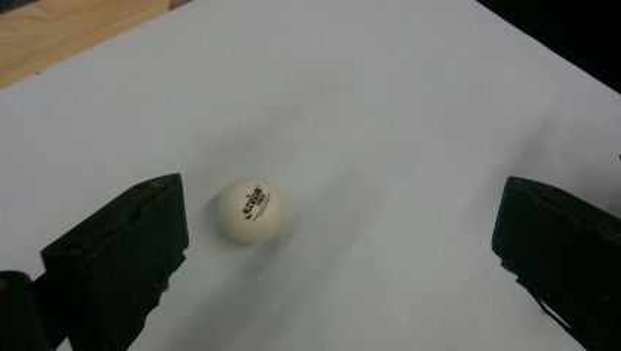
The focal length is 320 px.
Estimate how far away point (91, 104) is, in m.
0.226
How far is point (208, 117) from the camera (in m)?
0.239
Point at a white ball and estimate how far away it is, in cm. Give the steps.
Pixel: (251, 208)
Edge pixels: (217, 211), (283, 211)
Size in the image = 283 - 217 = 66 px
True size ≈ 3.7 cm
Distance = focal length * true size / size in the image = 320 * 3.7 / 66 = 17.9 cm
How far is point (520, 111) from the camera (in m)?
0.305
